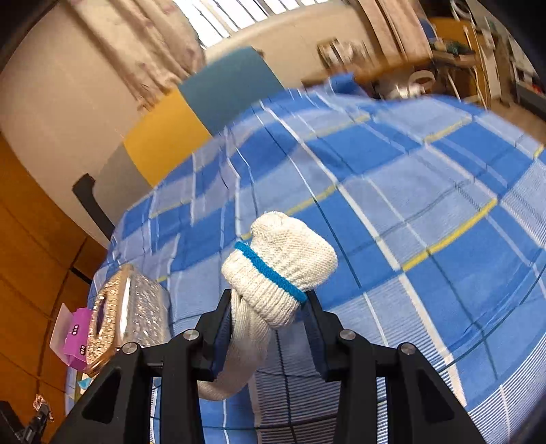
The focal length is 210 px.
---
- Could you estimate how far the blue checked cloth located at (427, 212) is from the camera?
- approximately 7.4 inches
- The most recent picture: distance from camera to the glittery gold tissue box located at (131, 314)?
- approximately 8.4 inches
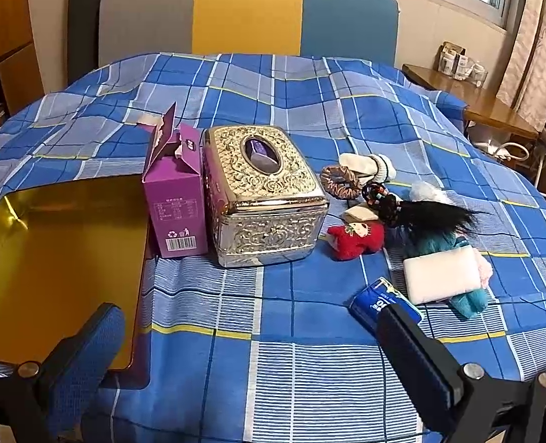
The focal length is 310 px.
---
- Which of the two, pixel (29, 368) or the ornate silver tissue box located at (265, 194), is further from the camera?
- the ornate silver tissue box located at (265, 194)
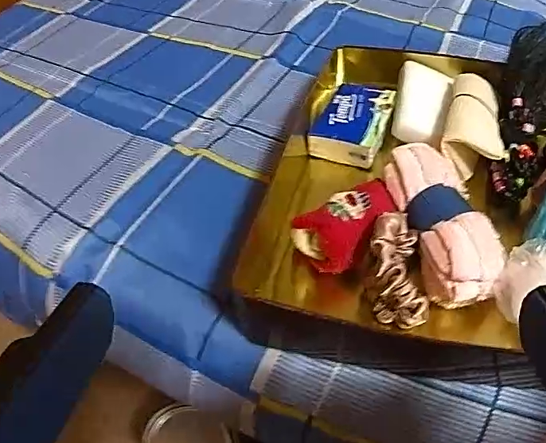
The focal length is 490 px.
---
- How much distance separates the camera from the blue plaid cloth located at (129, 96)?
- approximately 18.6 inches
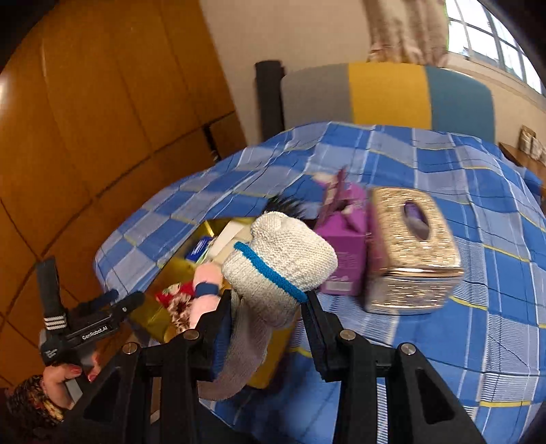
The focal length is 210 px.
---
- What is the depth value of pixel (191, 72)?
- approximately 37.0 inches
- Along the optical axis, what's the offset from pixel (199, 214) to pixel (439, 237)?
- approximately -15.8 inches
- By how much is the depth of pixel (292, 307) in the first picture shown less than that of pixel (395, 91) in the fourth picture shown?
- 20.8 inches
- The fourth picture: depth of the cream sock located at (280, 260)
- approximately 4.0 inches
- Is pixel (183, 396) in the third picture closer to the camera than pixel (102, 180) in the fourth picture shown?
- yes
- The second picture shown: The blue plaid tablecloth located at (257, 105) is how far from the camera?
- approximately 28.7 inches
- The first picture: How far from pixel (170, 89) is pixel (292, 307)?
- approximately 45.6 inches
